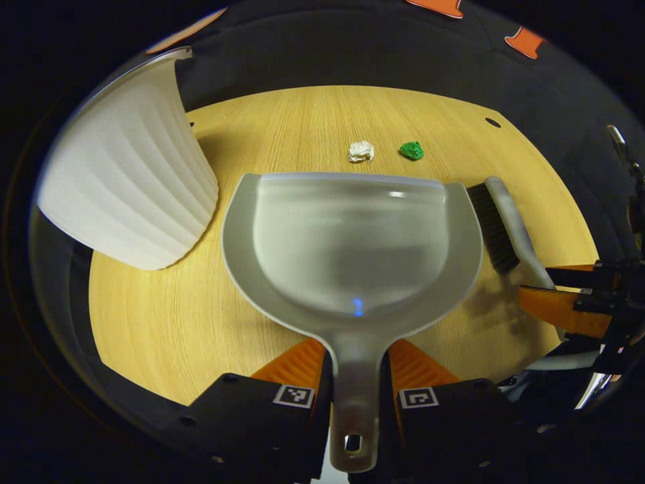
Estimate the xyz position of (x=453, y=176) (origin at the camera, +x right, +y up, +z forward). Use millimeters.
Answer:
(193, 115, 265)

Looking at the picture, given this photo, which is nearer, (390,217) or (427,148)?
(390,217)

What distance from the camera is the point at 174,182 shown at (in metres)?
0.159

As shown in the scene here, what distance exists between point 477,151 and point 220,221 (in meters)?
0.453

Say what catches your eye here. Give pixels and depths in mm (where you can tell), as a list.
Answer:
- green paper ball (410,149): 265 mm
- grey dustpan (355,242): 176 mm
- white ribbed garbage bin (125,189)
- white paper ball (361,150): 248 mm
- small broom (504,226)

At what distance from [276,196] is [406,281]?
0.452 feet

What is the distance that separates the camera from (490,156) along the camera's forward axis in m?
0.296

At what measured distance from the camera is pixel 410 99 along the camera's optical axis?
0.381 meters

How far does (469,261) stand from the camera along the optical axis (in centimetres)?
12.9

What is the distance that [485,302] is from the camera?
18.0 cm

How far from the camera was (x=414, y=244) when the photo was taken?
0.551 feet

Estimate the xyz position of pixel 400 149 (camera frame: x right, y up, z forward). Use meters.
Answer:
(0.111, 0.158, 0.278)

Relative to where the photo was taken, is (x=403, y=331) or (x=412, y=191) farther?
(x=412, y=191)

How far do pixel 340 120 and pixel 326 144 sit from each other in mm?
87

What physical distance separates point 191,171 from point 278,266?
145mm

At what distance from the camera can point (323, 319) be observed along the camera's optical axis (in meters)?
0.142

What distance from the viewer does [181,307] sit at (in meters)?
0.197

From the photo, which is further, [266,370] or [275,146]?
[275,146]
